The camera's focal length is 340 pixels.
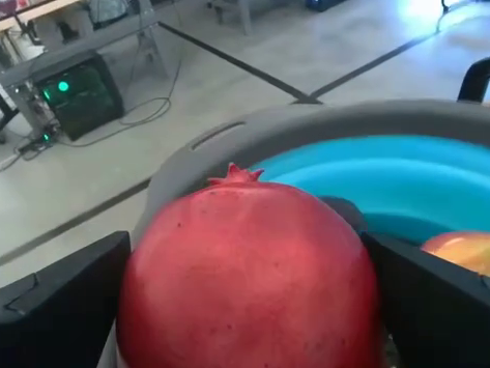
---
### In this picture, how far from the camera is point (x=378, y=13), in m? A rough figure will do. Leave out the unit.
3.1

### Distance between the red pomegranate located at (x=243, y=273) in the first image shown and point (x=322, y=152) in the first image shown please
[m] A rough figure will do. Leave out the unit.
0.1

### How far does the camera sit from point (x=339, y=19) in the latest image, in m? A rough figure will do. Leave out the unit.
3.1

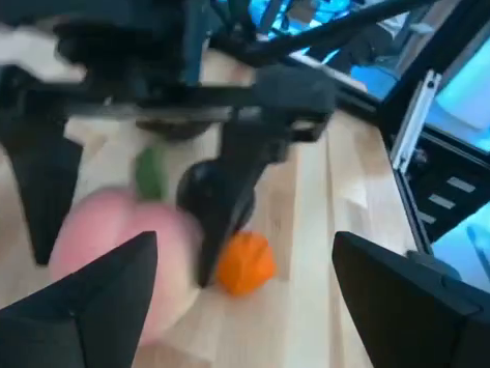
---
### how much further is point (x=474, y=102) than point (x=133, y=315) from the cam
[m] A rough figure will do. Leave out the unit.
3.3

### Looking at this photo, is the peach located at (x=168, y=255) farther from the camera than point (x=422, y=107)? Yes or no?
No

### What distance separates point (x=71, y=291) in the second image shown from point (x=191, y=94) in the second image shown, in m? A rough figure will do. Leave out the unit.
0.1

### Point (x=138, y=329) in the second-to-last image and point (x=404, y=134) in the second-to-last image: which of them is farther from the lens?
point (x=404, y=134) in the second-to-last image

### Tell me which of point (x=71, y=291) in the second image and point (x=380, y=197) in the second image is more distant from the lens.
point (x=380, y=197) in the second image

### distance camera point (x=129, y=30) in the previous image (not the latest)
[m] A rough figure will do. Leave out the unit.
2.6

